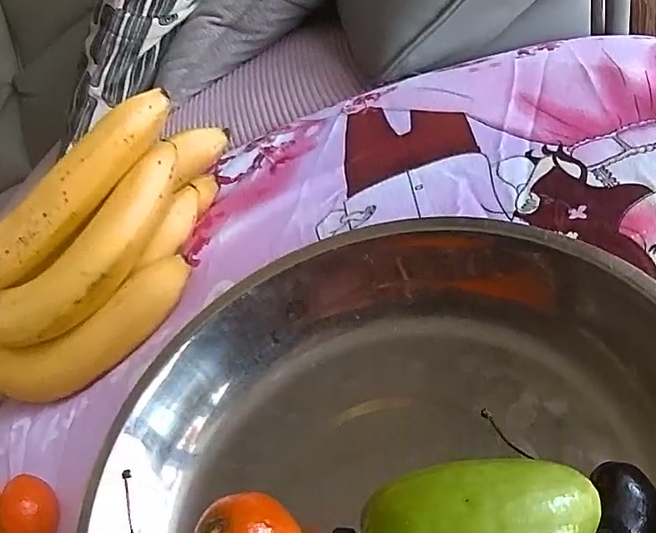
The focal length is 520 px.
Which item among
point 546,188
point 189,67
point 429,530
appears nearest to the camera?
point 429,530

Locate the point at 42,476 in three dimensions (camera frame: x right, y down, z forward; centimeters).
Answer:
(-17.3, 10.3, 24.8)

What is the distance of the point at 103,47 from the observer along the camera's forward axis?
1.683 feet

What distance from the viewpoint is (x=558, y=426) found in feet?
0.50

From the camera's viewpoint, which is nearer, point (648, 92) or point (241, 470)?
point (241, 470)

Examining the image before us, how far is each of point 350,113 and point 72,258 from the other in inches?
8.87

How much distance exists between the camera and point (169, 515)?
183 mm

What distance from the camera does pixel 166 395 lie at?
0.664 ft

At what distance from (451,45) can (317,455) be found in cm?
36.1

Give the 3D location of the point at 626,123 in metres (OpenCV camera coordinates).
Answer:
(0.162, -0.093, 0.255)

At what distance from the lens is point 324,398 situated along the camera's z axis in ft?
0.66

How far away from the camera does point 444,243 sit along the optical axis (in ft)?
0.64

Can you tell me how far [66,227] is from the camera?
0.912 ft

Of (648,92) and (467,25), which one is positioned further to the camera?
(467,25)

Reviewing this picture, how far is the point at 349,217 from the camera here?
283 mm

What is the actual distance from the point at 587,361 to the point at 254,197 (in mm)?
246

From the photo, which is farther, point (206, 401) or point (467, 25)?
point (467, 25)

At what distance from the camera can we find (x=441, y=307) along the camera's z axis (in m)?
0.20

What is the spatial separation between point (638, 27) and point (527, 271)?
0.53 meters

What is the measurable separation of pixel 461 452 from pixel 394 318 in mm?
65

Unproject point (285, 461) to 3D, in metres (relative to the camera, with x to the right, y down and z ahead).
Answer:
(-0.018, 0.073, 0.187)

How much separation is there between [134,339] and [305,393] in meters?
0.13

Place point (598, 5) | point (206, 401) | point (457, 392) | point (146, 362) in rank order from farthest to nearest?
point (598, 5) > point (146, 362) > point (206, 401) > point (457, 392)
